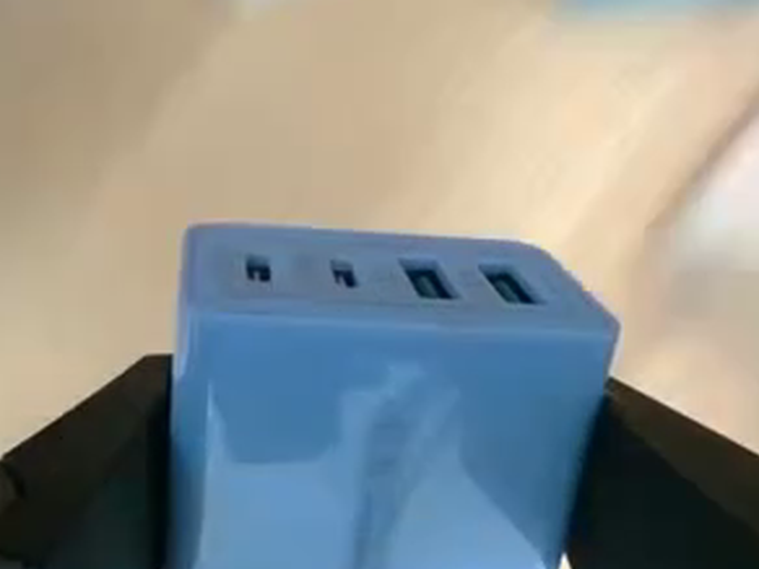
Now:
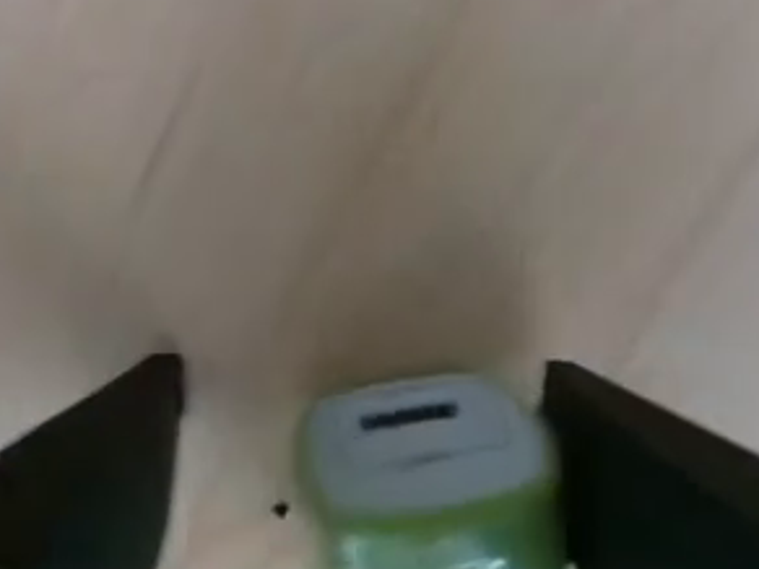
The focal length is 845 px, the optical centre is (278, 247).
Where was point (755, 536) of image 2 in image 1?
on the gripper
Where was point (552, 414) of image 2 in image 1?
on the gripper
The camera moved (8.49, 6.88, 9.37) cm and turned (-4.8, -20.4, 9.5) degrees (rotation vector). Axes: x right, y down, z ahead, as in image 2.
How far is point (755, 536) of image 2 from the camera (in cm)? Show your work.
Match in image 1: it moves with the camera, so can't triangulate
Depth ~ 6.4 cm
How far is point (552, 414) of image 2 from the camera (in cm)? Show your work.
Match in image 1: it moves with the camera, so can't triangulate
Depth ~ 10.0 cm
